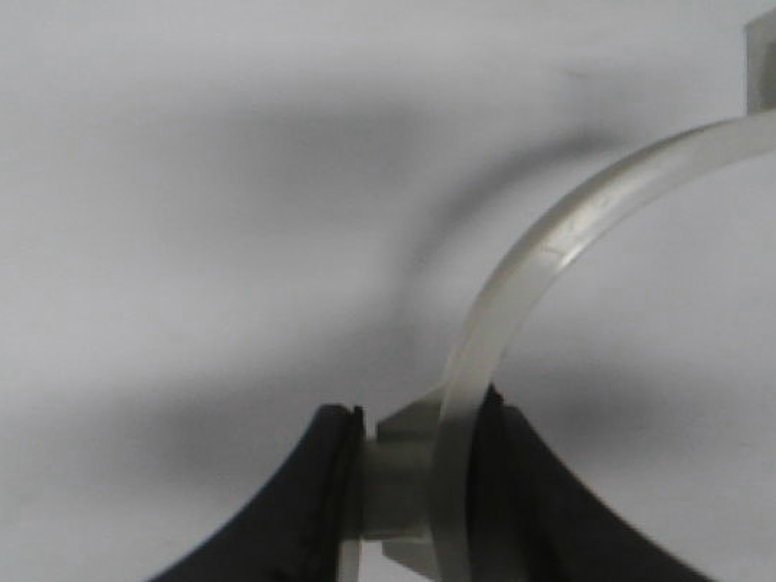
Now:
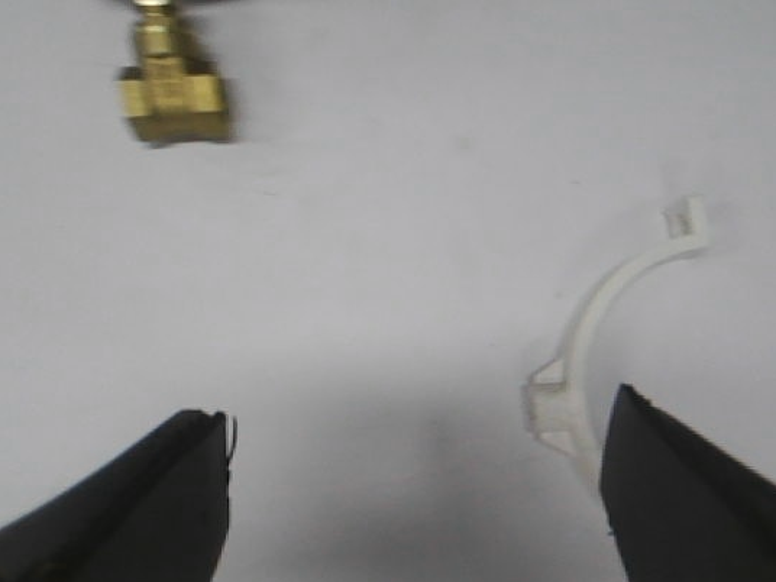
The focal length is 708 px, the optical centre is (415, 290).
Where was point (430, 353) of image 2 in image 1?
out of view
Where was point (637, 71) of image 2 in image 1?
out of view
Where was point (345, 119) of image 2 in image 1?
out of view
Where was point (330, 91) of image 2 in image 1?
out of view
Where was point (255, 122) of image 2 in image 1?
out of view
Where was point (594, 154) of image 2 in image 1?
out of view
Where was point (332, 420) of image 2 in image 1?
[654, 397]
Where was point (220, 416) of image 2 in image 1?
on the gripper
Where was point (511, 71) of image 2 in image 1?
out of view
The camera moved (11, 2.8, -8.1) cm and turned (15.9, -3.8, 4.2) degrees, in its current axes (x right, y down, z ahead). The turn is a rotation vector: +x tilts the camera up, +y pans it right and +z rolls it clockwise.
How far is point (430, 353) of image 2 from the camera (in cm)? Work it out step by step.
Same point in image 1: out of view, so can't triangulate
Estimated depth: about 26.0 cm
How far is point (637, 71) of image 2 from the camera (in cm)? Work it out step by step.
Same point in image 1: out of view, so can't triangulate
Estimated depth: about 28.3 cm
